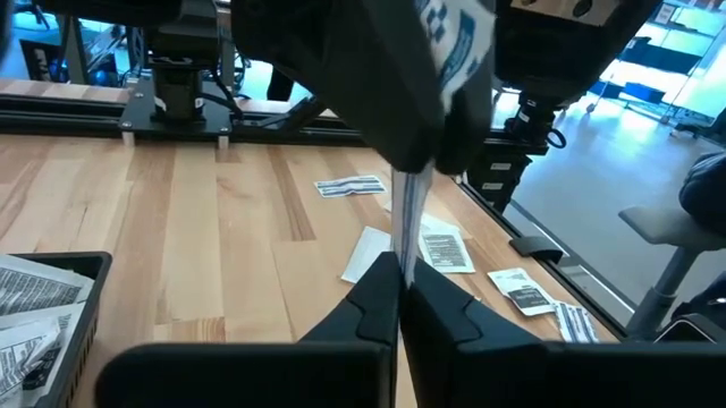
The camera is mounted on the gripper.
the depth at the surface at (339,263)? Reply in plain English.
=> The surface at (339,263) is at a depth of 34.0 centimeters.
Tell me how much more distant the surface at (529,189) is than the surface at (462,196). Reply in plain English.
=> Along the optical axis, the surface at (529,189) is offset behind the surface at (462,196) by 217.6 centimeters.
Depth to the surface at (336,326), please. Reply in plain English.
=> The depth of the surface at (336,326) is 6.3 centimeters.
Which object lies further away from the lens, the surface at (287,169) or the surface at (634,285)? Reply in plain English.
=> Measured from the camera, the farther of the surface at (287,169) and the surface at (634,285) is the surface at (634,285).
